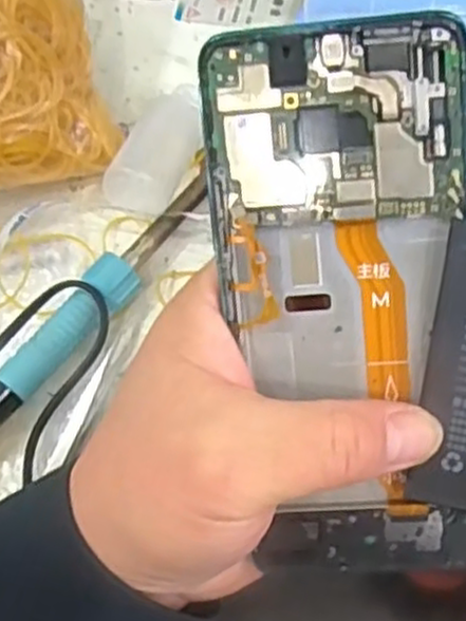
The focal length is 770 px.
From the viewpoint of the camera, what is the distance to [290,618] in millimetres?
298

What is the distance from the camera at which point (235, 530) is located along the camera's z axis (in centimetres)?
21.0

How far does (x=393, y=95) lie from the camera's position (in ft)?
0.694

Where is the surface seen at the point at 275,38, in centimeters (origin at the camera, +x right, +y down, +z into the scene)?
(1.2, -7.4, 21.5)

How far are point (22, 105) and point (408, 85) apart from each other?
0.778ft

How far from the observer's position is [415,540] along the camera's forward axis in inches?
9.06

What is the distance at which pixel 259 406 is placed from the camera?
0.210 metres

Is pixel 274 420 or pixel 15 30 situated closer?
pixel 274 420

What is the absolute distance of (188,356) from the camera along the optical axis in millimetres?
225

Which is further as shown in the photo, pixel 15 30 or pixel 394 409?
pixel 15 30

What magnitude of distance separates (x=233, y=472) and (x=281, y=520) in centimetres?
4.5

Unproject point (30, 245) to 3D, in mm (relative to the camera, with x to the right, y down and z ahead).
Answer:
(-105, -33, 414)

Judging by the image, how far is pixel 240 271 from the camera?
0.747 feet

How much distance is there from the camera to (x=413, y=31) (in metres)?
0.208

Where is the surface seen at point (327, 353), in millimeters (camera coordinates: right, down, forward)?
(29, 13, 230)

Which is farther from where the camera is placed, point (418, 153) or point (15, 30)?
point (15, 30)

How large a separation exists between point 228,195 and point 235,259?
0.018 meters

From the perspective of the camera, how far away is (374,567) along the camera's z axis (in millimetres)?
235

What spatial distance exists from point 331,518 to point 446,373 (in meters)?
0.058

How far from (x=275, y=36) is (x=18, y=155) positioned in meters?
0.217

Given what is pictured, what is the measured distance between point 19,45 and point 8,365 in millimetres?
155
